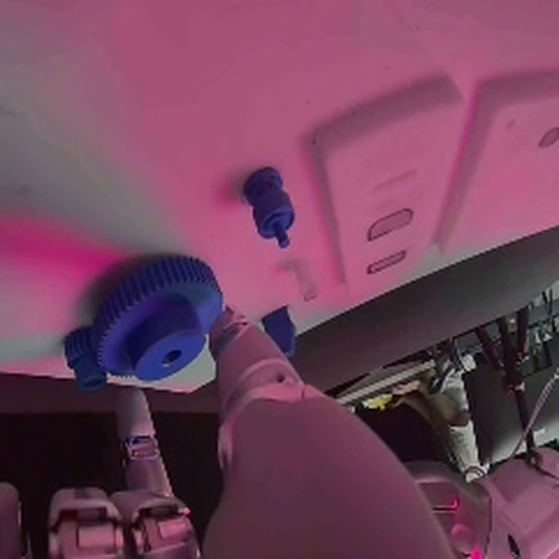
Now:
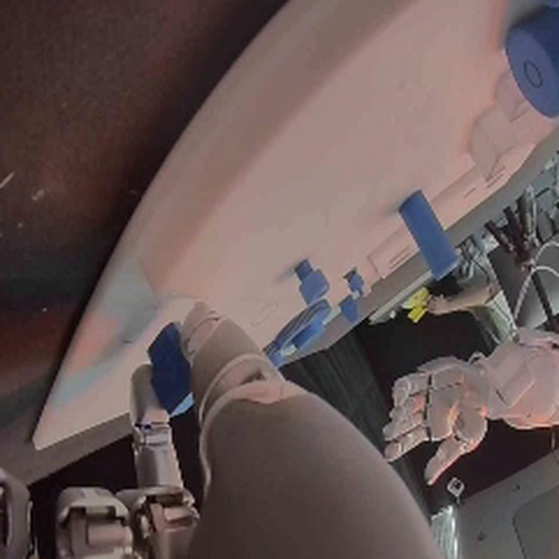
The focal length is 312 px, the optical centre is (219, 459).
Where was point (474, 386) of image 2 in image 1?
[470, 518]
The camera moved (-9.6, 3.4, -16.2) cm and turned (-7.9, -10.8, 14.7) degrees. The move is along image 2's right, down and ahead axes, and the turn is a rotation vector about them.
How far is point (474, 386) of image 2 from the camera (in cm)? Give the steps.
In image 1: (470, 518)
Lens distortion: too large to triangulate
Estimated depth: about 33.6 cm
